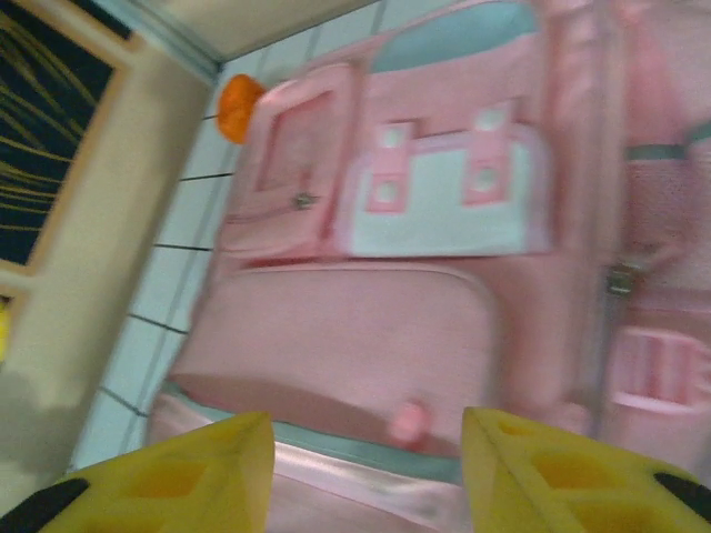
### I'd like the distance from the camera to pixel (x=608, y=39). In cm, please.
approximately 22.9 cm

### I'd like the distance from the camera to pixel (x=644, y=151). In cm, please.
approximately 20.7 cm

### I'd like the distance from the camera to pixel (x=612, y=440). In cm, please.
approximately 17.2 cm

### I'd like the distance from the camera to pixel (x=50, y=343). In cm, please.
approximately 59.4 cm

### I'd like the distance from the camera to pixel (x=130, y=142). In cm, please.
approximately 65.2 cm

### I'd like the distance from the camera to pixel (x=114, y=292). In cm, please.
approximately 64.9 cm

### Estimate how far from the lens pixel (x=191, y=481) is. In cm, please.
approximately 7.0 cm

